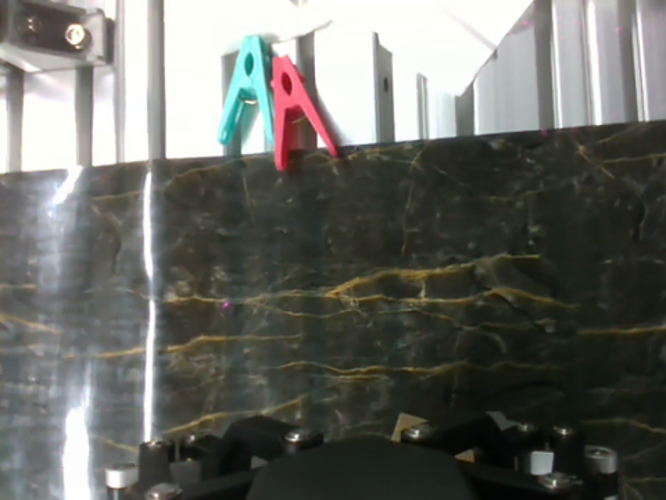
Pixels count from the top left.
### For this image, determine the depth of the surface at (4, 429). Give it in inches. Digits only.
13.2

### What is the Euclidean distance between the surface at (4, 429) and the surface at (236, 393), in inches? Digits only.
4.9

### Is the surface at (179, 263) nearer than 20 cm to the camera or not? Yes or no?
No.

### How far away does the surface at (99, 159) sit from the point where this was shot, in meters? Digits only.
0.337

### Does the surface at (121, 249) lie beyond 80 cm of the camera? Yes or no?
No.

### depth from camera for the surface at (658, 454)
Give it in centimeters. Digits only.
27.9

